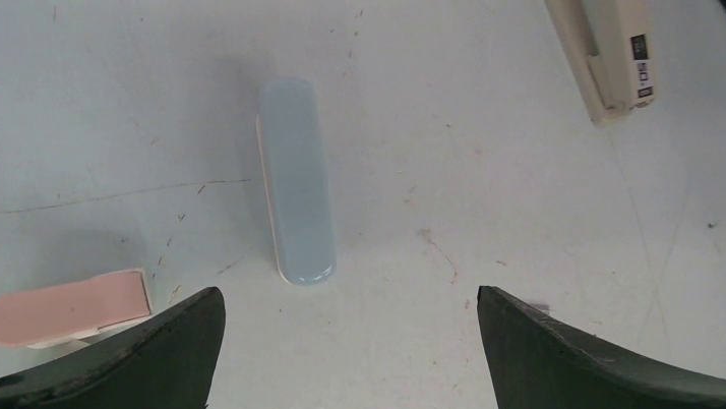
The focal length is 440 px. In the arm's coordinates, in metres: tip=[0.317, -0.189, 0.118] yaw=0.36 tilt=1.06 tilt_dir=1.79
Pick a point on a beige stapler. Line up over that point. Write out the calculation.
Beige stapler: pixel (602, 25)
Spot straight below the gripper: (308, 305)
Gap right in the image ≈ 0.193 m
Gap up in the image ≈ 0.187 m
Image right, in the arm's axes = (cos(yaw), sin(yaw)) = (cos(0.36), sin(0.36)) = (0.936, 0.352)
Image up, in the arm's axes = (-sin(yaw), cos(yaw)) = (-0.352, 0.936)
Move = gap right · image right + gap up · image up = 0.193 · (0.936, 0.352) + 0.187 · (-0.352, 0.936) = (0.115, 0.243) m
New position = tip + move = (0.317, -0.189) + (0.115, 0.243) = (0.432, 0.054) m
Length of the move = √(0.115² + 0.243²) = 0.269 m
Lined up before the move (within 0.02 m)? 0.269 ≥ 0.02, so no
